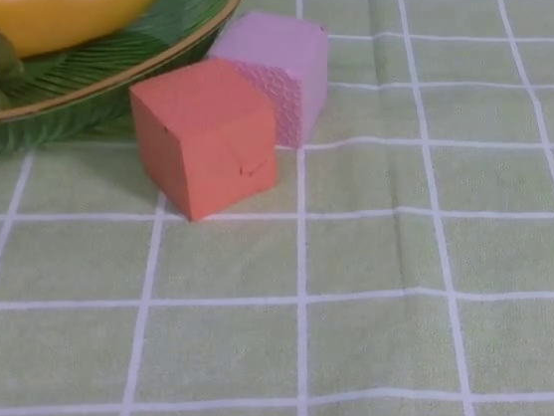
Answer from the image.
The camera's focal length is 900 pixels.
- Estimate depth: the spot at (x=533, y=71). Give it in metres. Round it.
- around 0.38 m
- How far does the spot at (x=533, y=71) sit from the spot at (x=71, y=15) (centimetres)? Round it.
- around 19 cm
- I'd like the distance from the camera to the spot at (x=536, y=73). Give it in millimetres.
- around 380 mm
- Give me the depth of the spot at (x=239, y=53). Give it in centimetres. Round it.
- around 33 cm
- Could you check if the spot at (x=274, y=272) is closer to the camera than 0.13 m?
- no
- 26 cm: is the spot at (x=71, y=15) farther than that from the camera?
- yes
